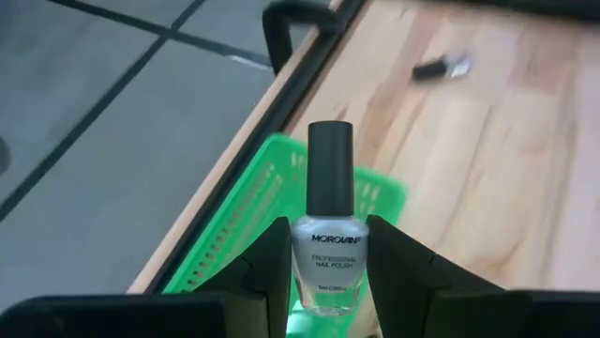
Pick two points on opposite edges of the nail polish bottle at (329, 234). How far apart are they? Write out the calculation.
Real span ≈ 6.1 cm
Opposite edges: (329, 121), (329, 314)
Span in pixels = 314 - 121 = 193 px
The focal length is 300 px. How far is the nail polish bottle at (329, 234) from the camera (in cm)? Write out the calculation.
Distance = focal length · real span / span in pixels = 300 · 6.1 / 193 = 9.5 cm
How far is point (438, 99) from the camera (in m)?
0.304
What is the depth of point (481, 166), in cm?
26.5
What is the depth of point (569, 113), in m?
0.276
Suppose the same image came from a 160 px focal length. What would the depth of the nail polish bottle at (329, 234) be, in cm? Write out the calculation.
Distance = focal length · real span / span in pixels = 160 · 6.1 / 193 = 5.1 cm
